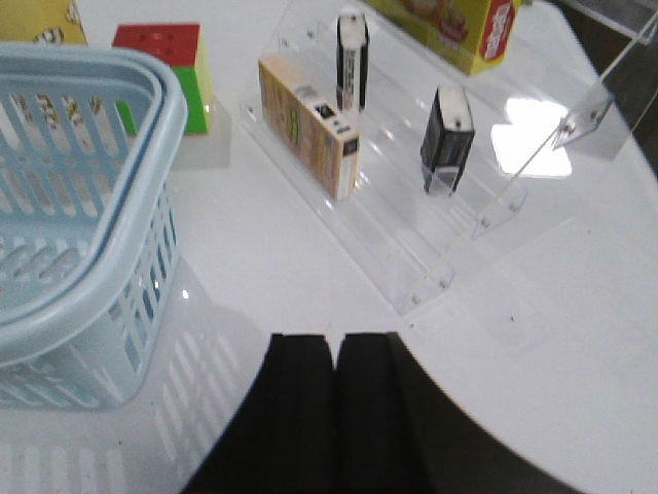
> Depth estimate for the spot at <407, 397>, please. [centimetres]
8.9 centimetres.
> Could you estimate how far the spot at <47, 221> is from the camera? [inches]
18.4 inches.
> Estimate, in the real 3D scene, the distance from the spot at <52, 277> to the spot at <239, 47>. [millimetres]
400 millimetres.
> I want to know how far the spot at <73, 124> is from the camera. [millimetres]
389 millimetres.
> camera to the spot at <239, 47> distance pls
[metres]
0.691 metres.
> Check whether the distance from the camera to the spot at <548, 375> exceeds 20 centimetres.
Yes.
